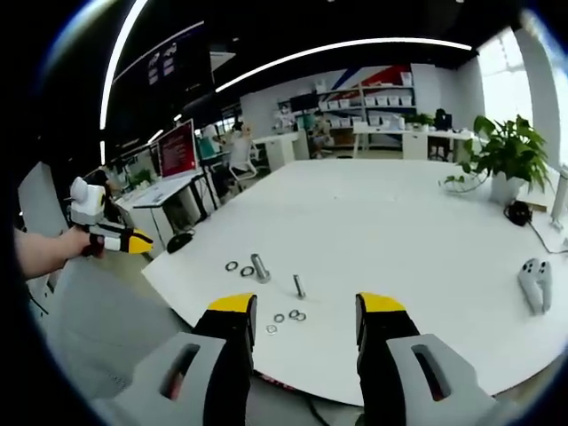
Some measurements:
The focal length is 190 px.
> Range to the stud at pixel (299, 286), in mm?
The camera is 313 millimetres from the stud at pixel (299, 286).
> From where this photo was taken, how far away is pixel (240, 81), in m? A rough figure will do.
Its depth is about 4.62 metres.
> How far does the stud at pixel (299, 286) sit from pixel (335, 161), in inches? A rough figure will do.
roughly 38 inches
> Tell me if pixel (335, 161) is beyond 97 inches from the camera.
No.
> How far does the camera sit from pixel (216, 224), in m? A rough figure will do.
Depth: 0.66 metres.
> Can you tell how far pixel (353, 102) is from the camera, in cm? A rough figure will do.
I'd say 445 centimetres.
